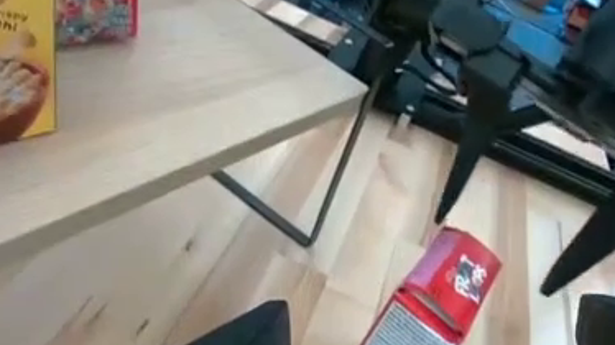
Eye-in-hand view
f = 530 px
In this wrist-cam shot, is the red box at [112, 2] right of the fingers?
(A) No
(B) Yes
A
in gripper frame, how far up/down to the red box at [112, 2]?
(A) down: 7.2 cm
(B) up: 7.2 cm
B
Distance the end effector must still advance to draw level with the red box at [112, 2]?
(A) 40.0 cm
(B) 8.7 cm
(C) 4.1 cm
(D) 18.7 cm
D
